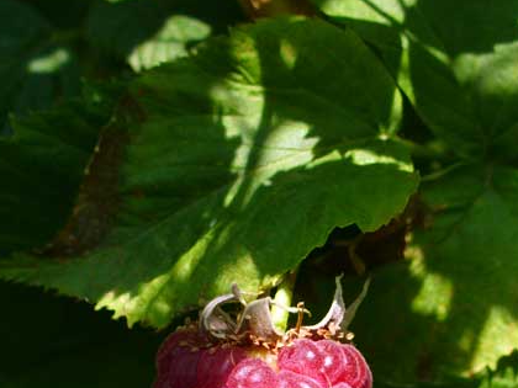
Q1. Depth estimate for the green leaf near <231, 171>, please. Reply in plain English.
A1. The green leaf near <231, 171> sits 15.6 centimeters from the camera.

